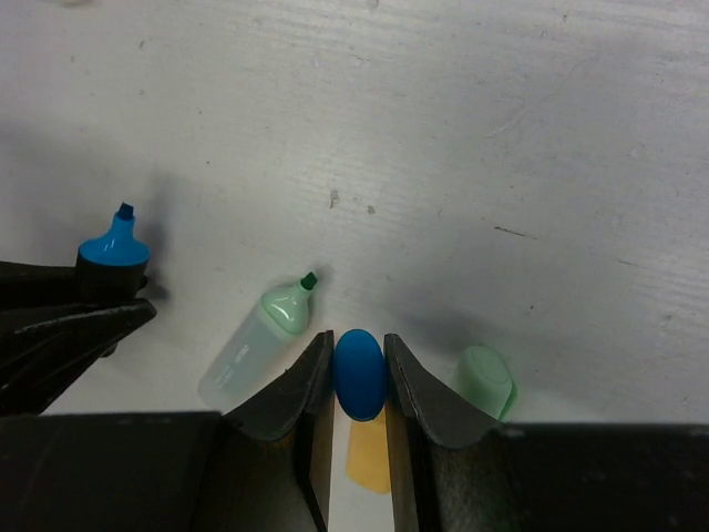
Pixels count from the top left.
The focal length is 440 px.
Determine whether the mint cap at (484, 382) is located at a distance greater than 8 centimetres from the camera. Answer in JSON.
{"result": true}
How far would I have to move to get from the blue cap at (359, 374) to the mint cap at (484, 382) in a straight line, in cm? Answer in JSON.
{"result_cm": 4.5}
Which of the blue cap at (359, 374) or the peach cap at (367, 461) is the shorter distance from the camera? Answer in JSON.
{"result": "blue cap"}
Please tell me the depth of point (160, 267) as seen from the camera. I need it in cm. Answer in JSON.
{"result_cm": 21.5}
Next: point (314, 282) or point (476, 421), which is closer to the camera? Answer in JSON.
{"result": "point (476, 421)"}
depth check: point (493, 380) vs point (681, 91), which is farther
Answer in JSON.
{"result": "point (493, 380)"}
